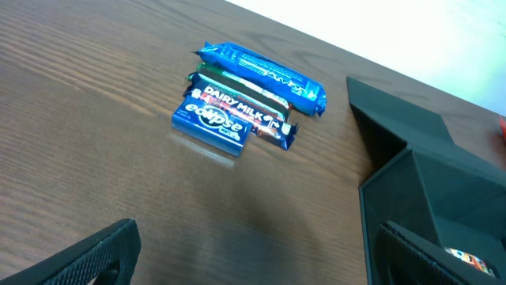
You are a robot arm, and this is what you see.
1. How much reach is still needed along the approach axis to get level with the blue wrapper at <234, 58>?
26.8 cm
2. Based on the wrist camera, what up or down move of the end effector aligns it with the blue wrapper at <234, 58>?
up 2.4 cm
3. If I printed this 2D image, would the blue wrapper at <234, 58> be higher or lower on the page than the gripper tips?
higher
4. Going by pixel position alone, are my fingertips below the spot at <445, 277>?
no
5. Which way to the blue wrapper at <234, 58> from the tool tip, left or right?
left
